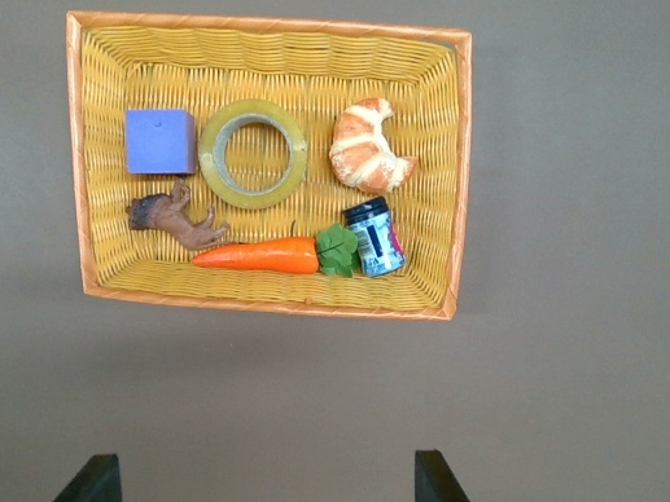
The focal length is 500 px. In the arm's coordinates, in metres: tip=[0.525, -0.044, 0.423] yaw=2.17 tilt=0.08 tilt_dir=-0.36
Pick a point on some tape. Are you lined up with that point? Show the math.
Tape: pixel (237, 114)
Going straight down, the gripper lands at: (311, 274)
Offset right in the image ≈ -0.073 m
Offset up in the image ≈ 0.168 m
Image right, in the arm's axes = (cos(yaw), sin(yaw)) = (cos(2.17), sin(2.17)) = (-0.564, 0.826)
Image up, in the arm's axes = (-sin(yaw), cos(yaw)) = (-0.826, -0.564)
Move = offset right · image right + offset up · image up = -0.073 · (-0.564, 0.826) + 0.168 · (-0.826, -0.564) = (-0.098, -0.155) m
Target = tip + move = (0.525, -0.044) + (-0.098, -0.155) = (0.427, -0.199) m
Length of the move = √((-0.098)² + (-0.155)²) = 0.183 m
Lined up (within 0.02 m)? 0.183 ≥ 0.02, so no
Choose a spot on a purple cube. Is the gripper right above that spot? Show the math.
Purple cube: pixel (160, 133)
Going straight down, the gripper lands at: (311, 274)
Offset right in the image ≈ -0.148 m
Offset up in the image ≈ 0.148 m
Image right, in the arm's axes = (cos(yaw), sin(yaw)) = (cos(2.17), sin(2.17)) = (-0.564, 0.826)
Image up, in the arm's axes = (-sin(yaw), cos(yaw)) = (-0.826, -0.564)
Move = offset right · image right + offset up · image up = -0.148 · (-0.564, 0.826) + 0.148 · (-0.826, -0.564) = (-0.039, -0.206) m
Target = tip + move = (0.525, -0.044) + (-0.039, -0.206) = (0.486, -0.250) m
Length of the move = √((-0.039)² + (-0.206)²) = 0.210 m
Lined up (within 0.02 m)? 0.210 ≥ 0.02, so no
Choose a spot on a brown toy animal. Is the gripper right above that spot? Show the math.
Brown toy animal: pixel (157, 211)
Going straight down, the gripper lands at: (311, 274)
Offset right in the image ≈ -0.165 m
Offset up in the image ≈ 0.072 m
Image right, in the arm's axes = (cos(yaw), sin(yaw)) = (cos(2.17), sin(2.17)) = (-0.564, 0.826)
Image up, in the arm's axes = (-sin(yaw), cos(yaw)) = (-0.826, -0.564)
Move = offset right · image right + offset up · image up = -0.165 · (-0.564, 0.826) + 0.072 · (-0.826, -0.564) = (0.034, -0.177) m
Target = tip + move = (0.525, -0.044) + (0.034, -0.177) = (0.559, -0.221) m
Length of the move = √(0.034² + (-0.177)²) = 0.180 m
Lined up (within 0.02 m)? 0.180 ≥ 0.02, so no
